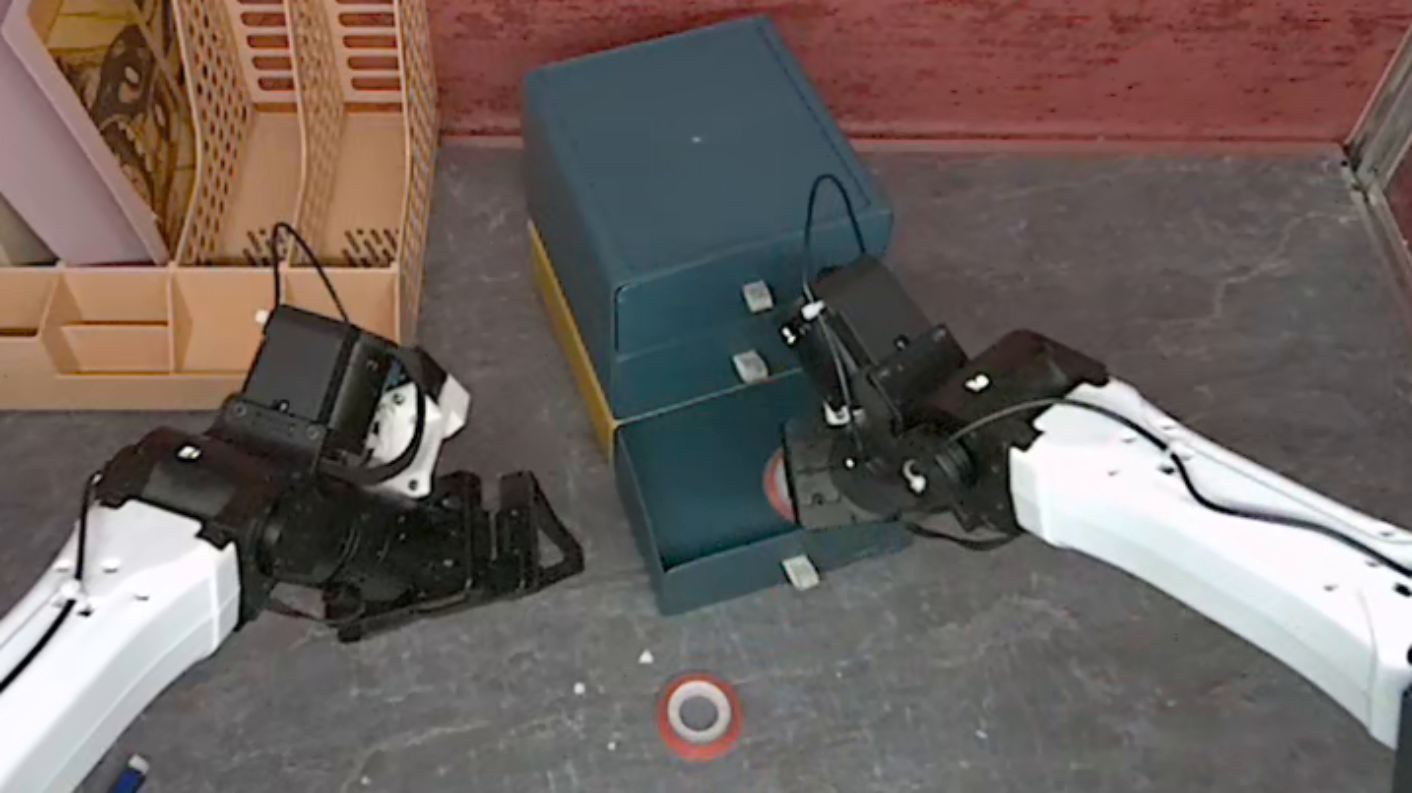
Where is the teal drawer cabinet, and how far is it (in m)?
(682, 191), 0.904 m
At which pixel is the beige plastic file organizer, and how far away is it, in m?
(278, 172), 1.193 m
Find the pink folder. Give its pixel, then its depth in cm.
(42, 197), 100.7 cm
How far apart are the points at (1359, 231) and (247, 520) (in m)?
1.015
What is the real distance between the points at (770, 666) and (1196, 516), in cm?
44.4
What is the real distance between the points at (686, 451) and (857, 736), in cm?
21.4
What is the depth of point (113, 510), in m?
0.573
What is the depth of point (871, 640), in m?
0.951
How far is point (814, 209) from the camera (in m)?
0.699
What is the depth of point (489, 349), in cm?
110.1
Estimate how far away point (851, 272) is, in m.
0.689
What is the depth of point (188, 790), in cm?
88.2
